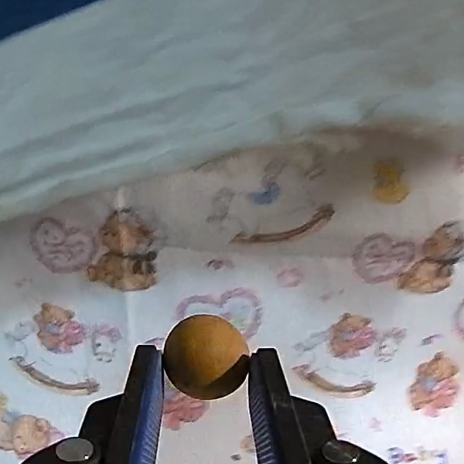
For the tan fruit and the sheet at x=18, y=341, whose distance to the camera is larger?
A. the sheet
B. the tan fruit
A.
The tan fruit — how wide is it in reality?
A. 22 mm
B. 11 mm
A.
